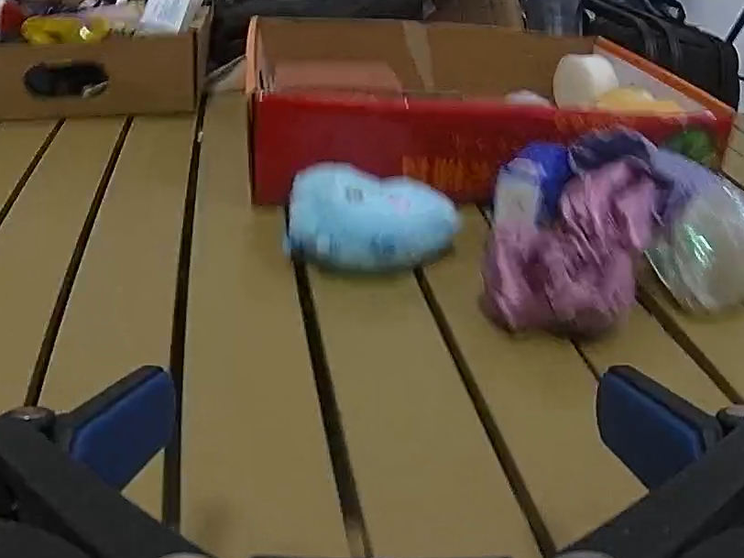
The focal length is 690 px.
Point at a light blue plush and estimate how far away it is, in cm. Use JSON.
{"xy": [350, 219], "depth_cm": 32.8}
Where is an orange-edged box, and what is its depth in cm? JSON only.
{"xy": [447, 128], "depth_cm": 39.5}
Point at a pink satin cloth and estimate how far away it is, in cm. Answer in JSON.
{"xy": [564, 277], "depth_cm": 29.3}
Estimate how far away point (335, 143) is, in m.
0.39
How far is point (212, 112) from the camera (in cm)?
55.2
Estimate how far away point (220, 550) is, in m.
0.19
